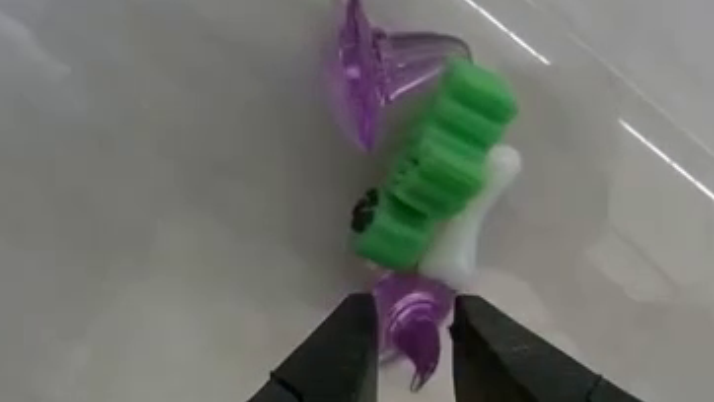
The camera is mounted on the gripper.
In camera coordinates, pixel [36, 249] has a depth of 11 cm.
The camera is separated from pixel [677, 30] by 10 cm.
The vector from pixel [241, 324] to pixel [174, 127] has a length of 4 cm.
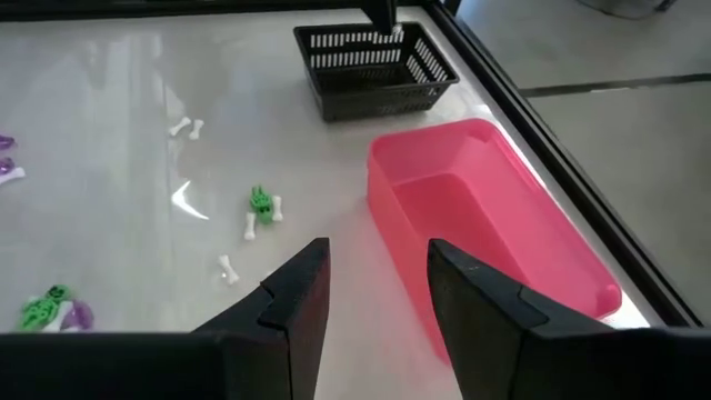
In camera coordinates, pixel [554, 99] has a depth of 191 cm.
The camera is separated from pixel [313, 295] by 8 cm.
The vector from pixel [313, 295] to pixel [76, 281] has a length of 27 cm.
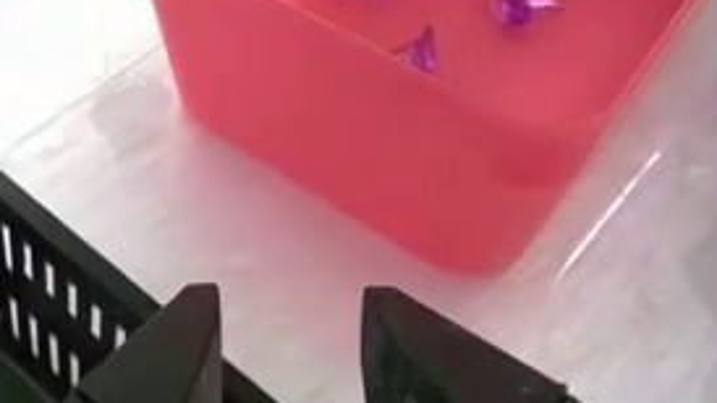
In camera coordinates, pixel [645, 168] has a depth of 25 cm.
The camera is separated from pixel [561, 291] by 23 cm.
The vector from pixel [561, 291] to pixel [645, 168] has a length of 5 cm.
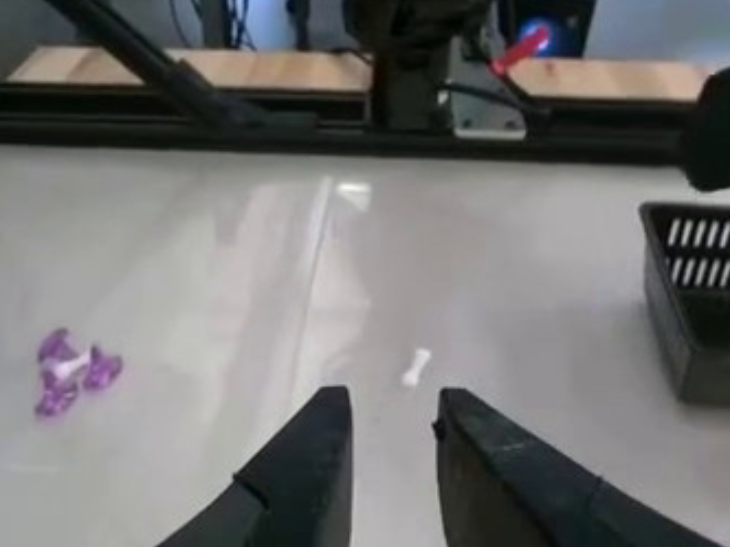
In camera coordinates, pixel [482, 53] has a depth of 54 cm.
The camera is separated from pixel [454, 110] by 53 cm.
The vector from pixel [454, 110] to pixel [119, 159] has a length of 25 cm.
